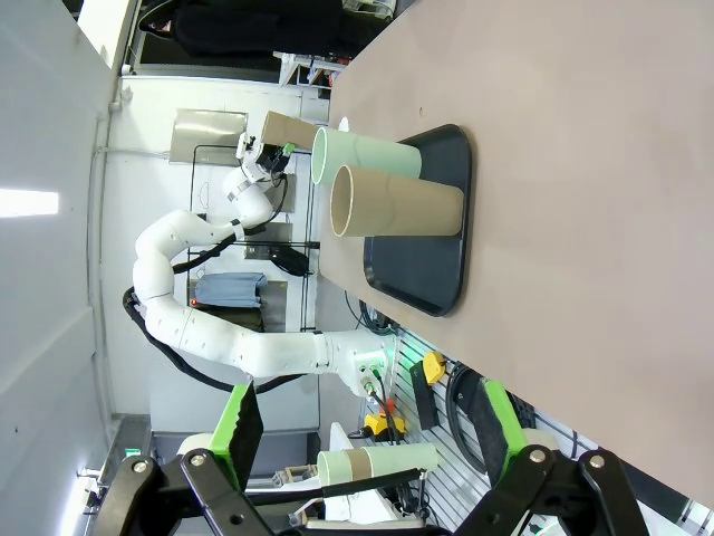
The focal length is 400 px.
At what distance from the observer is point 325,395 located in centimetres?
425.7

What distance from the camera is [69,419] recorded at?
9.460 ft

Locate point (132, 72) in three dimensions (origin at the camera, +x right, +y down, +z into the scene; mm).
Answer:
(-2521, -2263, 3552)

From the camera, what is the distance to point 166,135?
12.152 feet

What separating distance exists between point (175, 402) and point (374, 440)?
4.00 m

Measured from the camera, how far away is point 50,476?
2282 mm

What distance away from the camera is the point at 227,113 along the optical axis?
3795mm

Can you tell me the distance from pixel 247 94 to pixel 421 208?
403.5cm

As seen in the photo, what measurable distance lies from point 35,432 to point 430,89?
3.21 metres

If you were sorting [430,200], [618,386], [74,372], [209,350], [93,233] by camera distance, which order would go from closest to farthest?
[618,386] < [430,200] < [209,350] < [74,372] < [93,233]

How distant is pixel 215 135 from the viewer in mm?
3807

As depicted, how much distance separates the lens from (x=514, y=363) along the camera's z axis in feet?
1.33

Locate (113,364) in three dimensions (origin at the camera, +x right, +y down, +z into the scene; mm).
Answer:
(-2828, 1004, 3944)

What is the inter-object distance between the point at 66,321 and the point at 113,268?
95.4 cm

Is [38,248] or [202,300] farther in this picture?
[202,300]

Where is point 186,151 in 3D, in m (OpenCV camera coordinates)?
(-1.789, -1.294, 3.763)

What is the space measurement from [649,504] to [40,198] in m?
3.52

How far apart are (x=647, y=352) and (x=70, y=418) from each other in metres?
4.14

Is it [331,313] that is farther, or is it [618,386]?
[331,313]

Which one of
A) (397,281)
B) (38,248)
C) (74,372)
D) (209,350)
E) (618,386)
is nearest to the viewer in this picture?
(618,386)

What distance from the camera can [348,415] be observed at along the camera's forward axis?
3.51 m

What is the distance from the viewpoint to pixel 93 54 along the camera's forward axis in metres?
2.70

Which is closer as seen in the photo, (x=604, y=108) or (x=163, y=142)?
(x=604, y=108)
